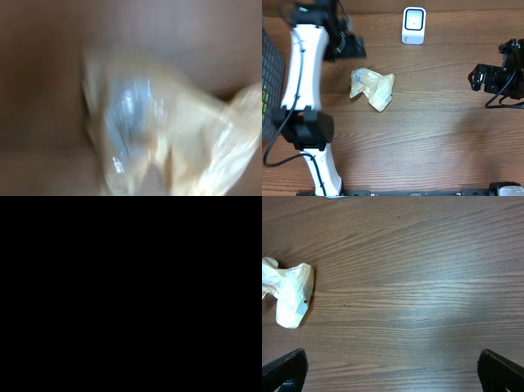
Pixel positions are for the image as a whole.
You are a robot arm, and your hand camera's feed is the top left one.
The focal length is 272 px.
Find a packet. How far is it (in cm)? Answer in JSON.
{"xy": [166, 143], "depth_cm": 26.1}
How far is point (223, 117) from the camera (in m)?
0.257
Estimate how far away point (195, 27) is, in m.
0.278
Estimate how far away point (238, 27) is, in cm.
28.6
